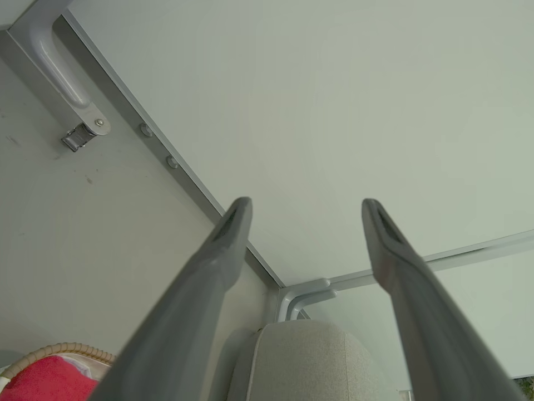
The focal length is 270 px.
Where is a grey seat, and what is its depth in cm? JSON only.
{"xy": [304, 356], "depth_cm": 58.8}
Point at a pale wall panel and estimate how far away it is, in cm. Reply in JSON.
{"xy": [387, 111], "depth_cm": 56.7}
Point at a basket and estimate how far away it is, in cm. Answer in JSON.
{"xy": [57, 351], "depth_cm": 27.9}
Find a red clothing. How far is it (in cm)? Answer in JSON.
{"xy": [49, 381], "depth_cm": 26.5}
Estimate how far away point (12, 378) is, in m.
0.240
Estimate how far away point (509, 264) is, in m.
0.814
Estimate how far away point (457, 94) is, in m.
0.533
